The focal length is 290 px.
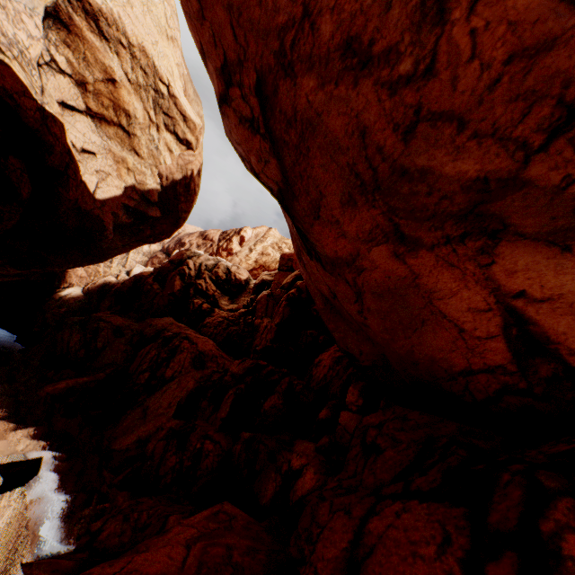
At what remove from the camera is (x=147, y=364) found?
21.9 metres

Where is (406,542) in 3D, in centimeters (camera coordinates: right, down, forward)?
(190, 407, 459)

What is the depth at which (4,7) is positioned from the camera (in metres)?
10.4

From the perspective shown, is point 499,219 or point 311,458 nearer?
point 499,219

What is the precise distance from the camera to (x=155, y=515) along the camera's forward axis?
31.8 feet

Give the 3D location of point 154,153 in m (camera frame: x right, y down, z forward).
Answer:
(-9.50, -9.56, 20.47)

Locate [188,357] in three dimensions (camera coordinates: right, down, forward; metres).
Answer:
(-7.49, 5.26, 21.70)

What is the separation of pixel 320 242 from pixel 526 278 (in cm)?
456

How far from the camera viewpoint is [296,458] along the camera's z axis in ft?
37.1

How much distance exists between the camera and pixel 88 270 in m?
37.0

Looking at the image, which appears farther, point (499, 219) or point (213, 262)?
point (213, 262)

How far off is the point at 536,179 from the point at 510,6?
6.96 ft

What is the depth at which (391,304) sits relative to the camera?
25.3ft

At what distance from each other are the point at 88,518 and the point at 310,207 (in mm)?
14206

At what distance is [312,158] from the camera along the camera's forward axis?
5906 mm

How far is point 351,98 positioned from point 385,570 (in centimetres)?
758

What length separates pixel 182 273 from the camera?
111 ft

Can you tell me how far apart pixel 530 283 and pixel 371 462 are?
18.5 ft

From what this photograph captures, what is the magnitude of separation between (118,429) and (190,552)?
1329cm

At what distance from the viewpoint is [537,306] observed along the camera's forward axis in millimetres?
5410

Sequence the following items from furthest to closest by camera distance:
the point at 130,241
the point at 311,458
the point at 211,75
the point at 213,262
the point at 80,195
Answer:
the point at 213,262 > the point at 130,241 > the point at 80,195 > the point at 311,458 > the point at 211,75

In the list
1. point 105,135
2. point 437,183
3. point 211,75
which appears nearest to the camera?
point 437,183

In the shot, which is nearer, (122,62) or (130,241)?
(122,62)
